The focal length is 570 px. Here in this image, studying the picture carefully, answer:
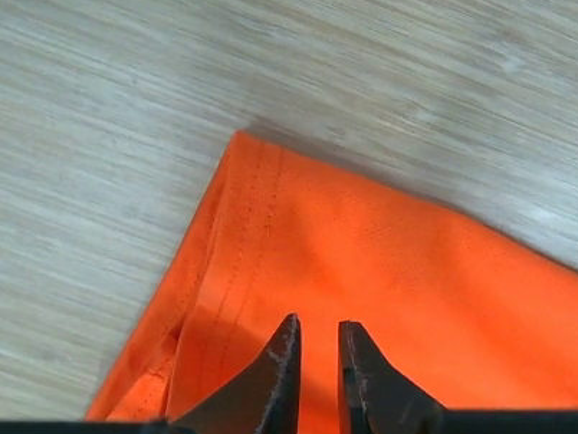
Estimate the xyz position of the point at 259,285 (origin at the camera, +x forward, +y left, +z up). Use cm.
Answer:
(19.4, 1.0, -2.4)

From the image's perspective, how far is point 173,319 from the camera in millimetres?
203

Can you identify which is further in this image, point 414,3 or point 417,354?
point 417,354

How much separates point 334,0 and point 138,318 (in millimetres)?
130

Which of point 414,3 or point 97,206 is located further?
point 97,206

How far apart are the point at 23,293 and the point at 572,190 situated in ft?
0.652

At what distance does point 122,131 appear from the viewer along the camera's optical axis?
0.636 feet

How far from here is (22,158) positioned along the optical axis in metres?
0.200

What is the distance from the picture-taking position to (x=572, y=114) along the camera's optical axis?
0.575 feet

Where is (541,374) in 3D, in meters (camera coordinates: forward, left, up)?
(0.197, -0.093, -0.058)

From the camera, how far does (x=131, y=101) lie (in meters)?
0.191

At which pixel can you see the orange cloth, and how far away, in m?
(478,305), 0.190 m

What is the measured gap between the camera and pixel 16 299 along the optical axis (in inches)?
8.49

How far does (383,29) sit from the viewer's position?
17.6 centimetres

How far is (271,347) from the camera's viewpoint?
12.1 cm

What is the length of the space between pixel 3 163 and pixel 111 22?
0.203 ft

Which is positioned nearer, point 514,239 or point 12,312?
point 514,239

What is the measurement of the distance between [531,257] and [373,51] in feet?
0.282
